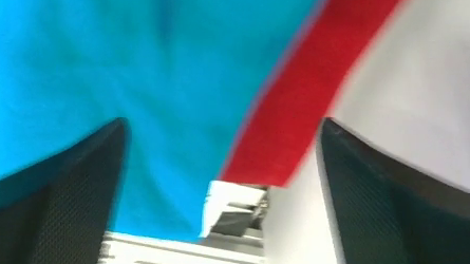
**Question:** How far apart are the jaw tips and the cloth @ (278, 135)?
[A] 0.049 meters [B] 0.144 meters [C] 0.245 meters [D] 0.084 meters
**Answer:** D

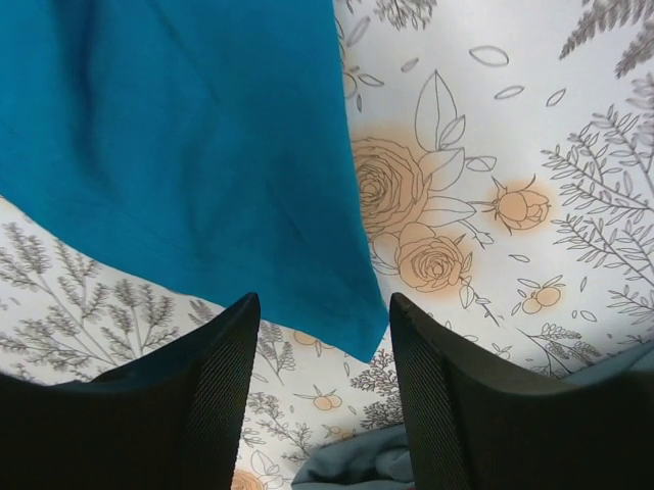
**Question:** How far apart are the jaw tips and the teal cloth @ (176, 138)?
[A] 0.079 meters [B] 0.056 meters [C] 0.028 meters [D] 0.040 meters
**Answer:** A

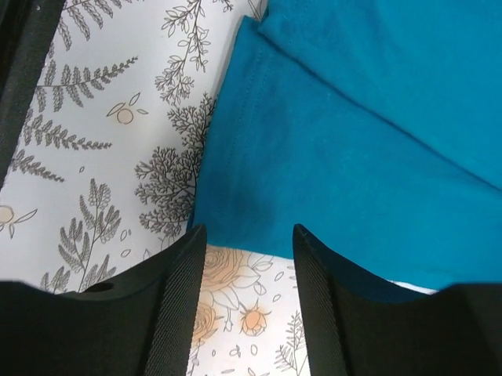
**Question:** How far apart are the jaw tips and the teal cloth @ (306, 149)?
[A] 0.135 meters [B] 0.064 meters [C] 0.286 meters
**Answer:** B

